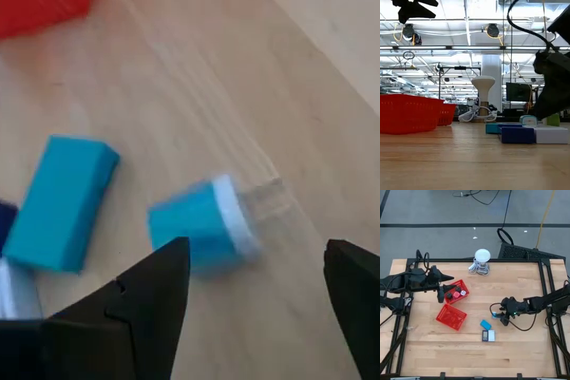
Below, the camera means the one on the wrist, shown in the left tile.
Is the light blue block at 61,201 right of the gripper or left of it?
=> Should be left.
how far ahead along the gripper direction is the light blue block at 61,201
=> Estimated 2.0 in.
